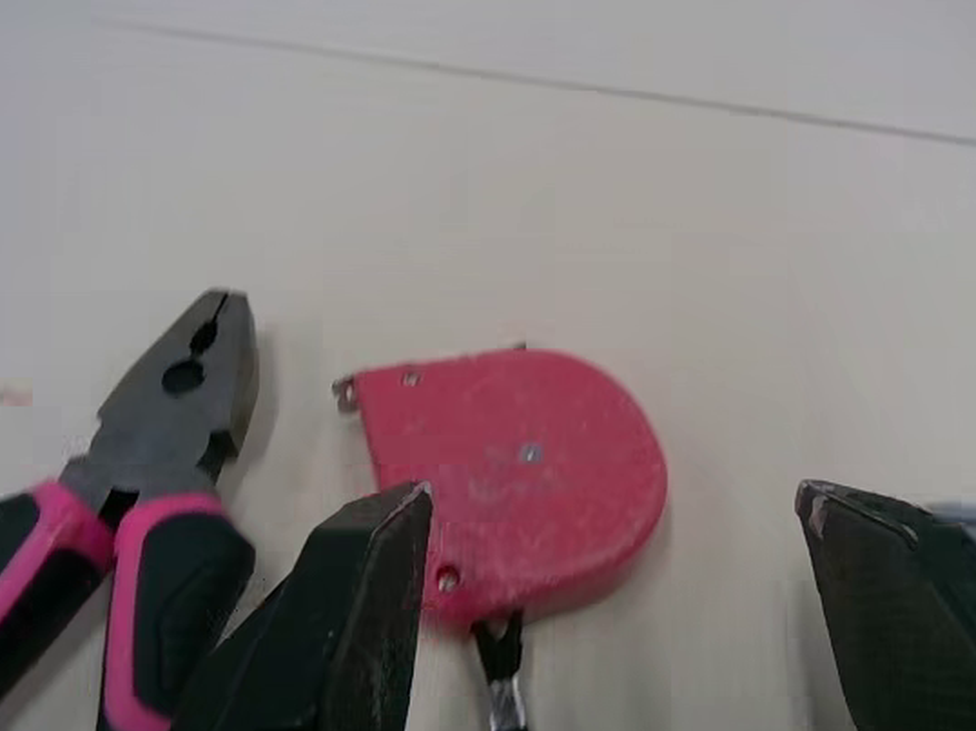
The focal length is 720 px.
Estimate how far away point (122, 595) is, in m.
0.117
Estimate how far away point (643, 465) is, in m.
0.141
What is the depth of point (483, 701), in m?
0.129
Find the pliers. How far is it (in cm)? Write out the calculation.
Position in the image: (133, 508)
Opposite edges: (3, 498), (226, 620)
Apparent size = √((226 − 3)² + (620 − 498)²) = 254 px
True size ≈ 4.5 cm
Distance from the camera = focal length × true size ÷ apparent size = 720 × 4.5 ÷ 254 = 12.8 cm
